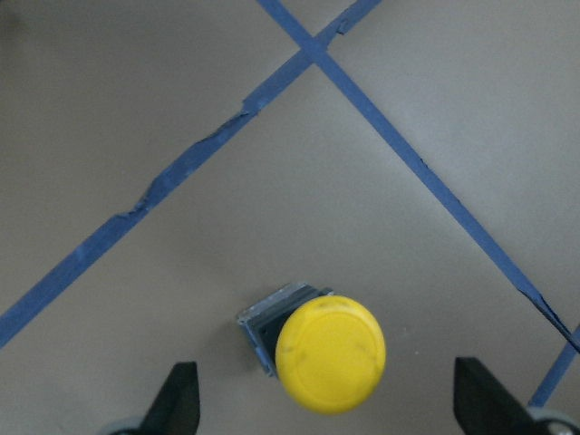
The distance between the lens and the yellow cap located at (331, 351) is 6.4 inches.
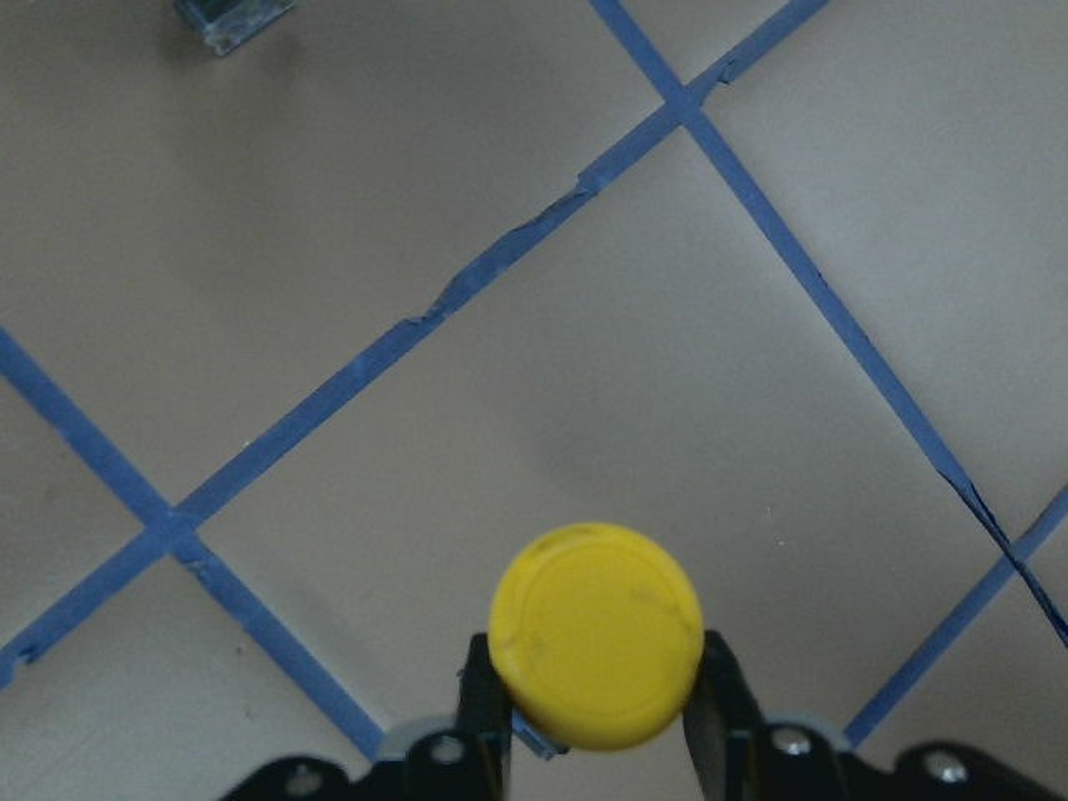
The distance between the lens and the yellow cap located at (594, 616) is 5.8 inches.
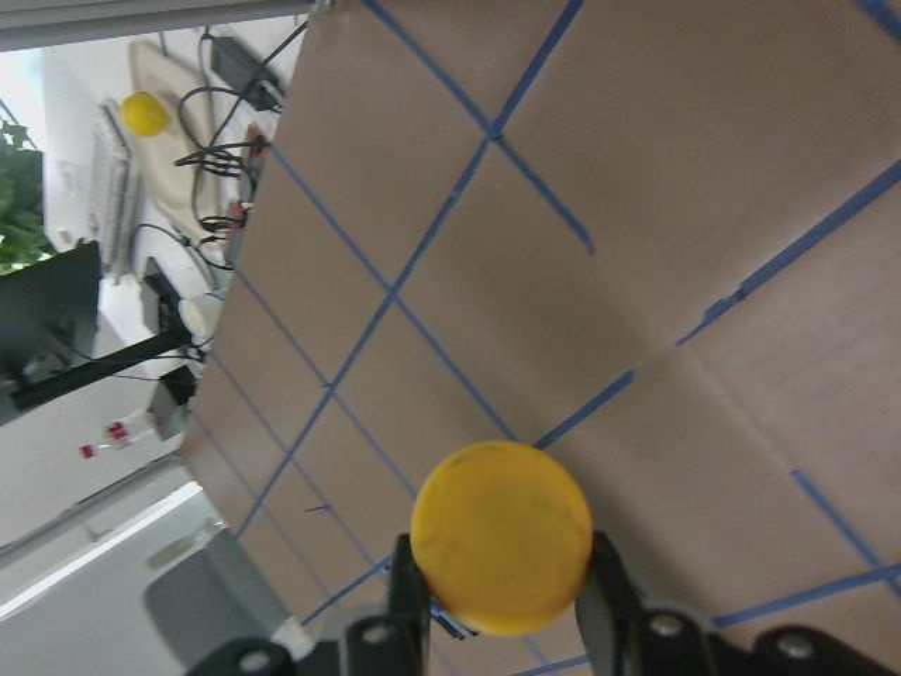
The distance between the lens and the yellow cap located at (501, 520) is 5.7 inches.
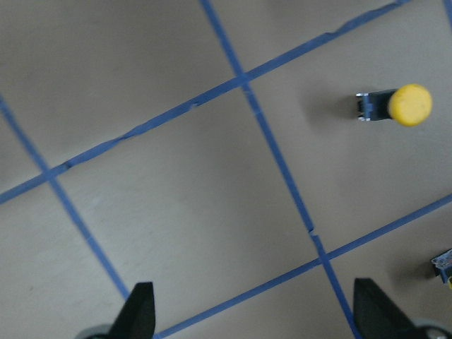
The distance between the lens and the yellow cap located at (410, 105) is 13.2 inches.
